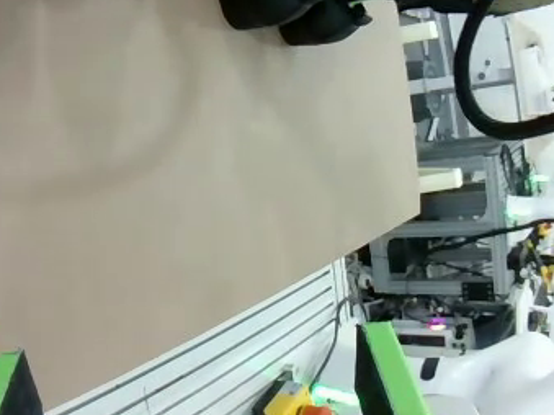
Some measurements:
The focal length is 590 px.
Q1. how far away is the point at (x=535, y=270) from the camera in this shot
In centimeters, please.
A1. 282.9 cm

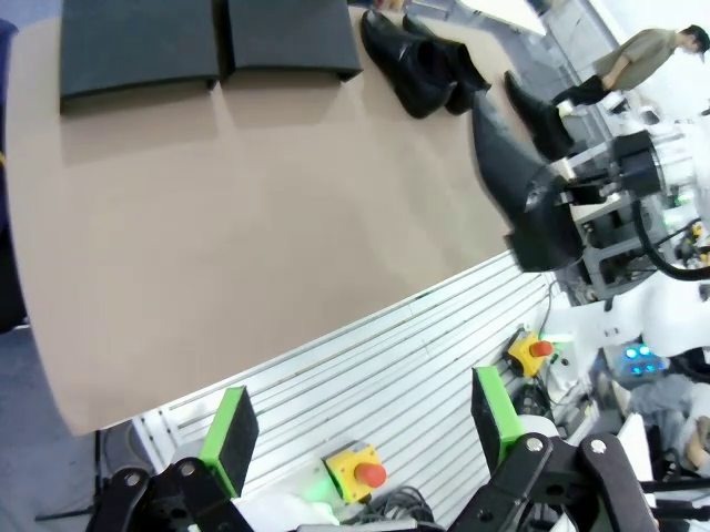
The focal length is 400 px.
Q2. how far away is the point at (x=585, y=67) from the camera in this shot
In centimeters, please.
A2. 330.4 cm

